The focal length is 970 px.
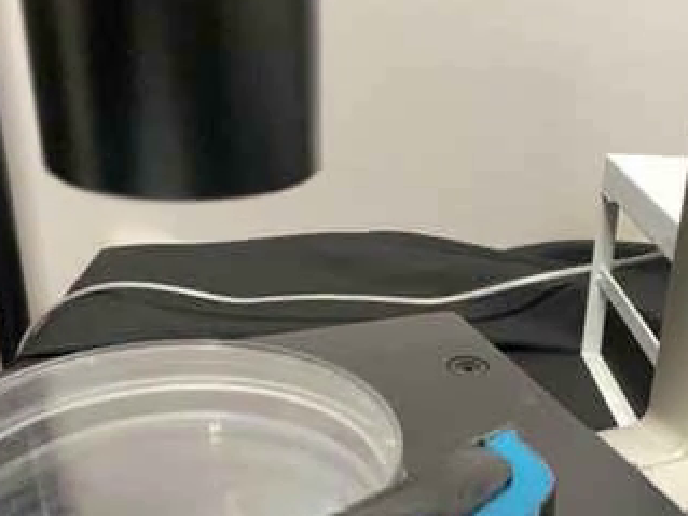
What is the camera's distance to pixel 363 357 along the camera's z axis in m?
0.27

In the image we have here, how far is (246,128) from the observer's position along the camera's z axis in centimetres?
15.3

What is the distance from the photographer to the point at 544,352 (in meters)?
0.67

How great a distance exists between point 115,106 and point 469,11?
696 mm

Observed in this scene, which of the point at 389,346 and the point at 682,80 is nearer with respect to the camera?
the point at 389,346

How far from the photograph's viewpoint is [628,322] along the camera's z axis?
23.20 inches

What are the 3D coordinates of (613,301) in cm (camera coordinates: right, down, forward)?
(17.5, 2.7, 61.8)

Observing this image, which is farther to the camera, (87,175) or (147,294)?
(147,294)

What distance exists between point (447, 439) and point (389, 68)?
62.5cm

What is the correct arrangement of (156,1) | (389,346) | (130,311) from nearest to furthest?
(156,1), (389,346), (130,311)

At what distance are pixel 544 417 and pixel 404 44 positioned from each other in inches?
24.21

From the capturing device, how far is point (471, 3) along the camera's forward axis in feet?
2.64

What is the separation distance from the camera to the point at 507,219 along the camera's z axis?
871mm

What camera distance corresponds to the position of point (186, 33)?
5.73 inches

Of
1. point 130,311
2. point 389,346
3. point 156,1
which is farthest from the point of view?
point 130,311

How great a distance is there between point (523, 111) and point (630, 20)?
0.379 ft

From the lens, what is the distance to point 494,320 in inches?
27.63

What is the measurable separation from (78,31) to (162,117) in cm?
1.6

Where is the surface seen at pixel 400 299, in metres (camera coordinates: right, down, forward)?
(0.041, 0.030, 0.713)

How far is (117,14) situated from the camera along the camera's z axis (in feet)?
0.47

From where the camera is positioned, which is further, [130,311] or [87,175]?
[130,311]

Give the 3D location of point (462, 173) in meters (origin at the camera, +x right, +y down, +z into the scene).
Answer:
(0.104, -0.074, 0.856)

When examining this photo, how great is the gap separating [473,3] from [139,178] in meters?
0.69
